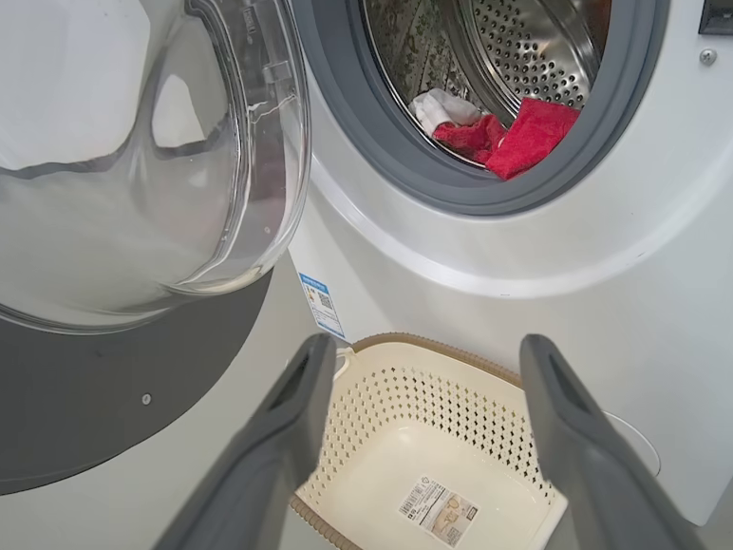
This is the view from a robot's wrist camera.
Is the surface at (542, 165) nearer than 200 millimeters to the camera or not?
no

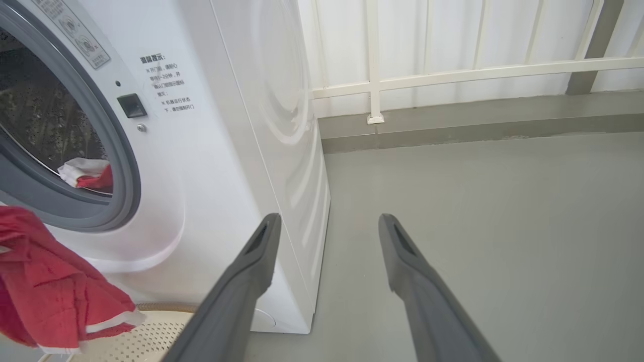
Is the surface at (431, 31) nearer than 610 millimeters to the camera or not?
no

